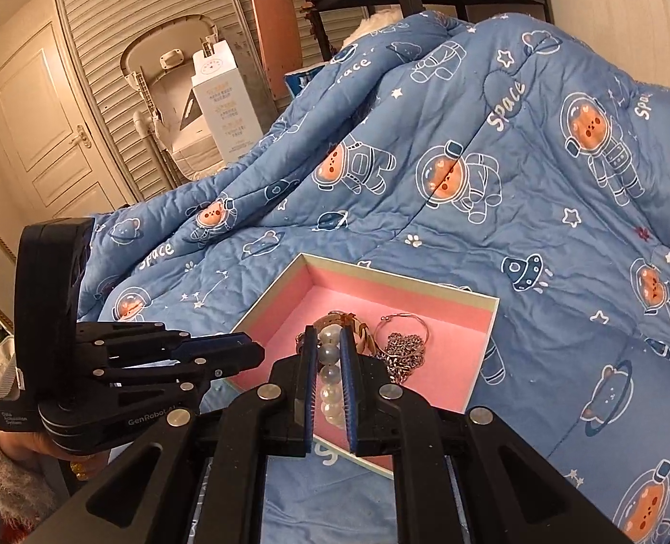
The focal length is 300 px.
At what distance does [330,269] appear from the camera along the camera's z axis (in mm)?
298

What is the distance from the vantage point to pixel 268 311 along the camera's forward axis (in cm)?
28.2

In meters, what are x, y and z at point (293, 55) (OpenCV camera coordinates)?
(-0.134, -0.721, 0.789)

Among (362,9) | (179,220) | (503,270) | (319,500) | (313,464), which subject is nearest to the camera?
(319,500)

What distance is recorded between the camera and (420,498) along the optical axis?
42mm

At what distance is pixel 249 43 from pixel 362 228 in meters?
1.430

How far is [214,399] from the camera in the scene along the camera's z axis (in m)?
0.249

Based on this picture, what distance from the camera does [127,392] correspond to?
0.107m

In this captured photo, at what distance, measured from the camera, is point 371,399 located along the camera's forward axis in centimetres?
7.9

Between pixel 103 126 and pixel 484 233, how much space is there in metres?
1.688

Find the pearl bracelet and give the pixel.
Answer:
(331, 380)

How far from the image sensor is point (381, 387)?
8.1 cm

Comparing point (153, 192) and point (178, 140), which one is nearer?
point (178, 140)

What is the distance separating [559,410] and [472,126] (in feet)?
0.964

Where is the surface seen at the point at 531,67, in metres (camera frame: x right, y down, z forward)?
(0.226, -0.226, 0.217)

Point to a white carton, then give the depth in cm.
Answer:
(226, 101), 54.4 cm

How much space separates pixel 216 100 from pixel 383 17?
0.467 metres

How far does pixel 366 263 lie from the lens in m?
0.334

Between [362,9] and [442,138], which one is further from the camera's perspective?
[362,9]
